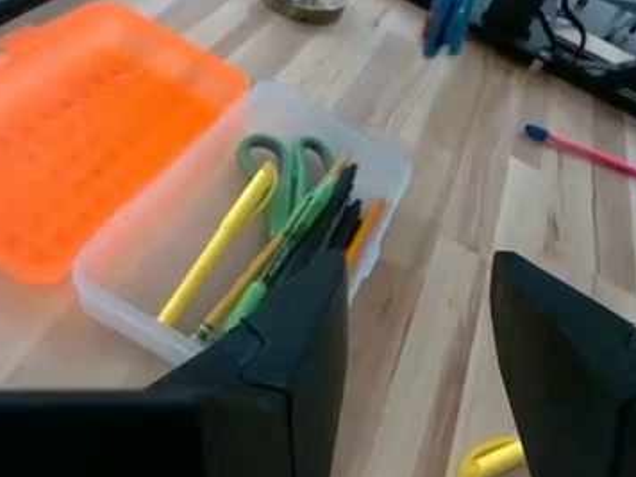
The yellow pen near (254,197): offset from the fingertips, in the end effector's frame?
Left: 8.9cm, down: 8.1cm, forward: 25.0cm

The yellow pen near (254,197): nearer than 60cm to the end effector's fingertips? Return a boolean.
True

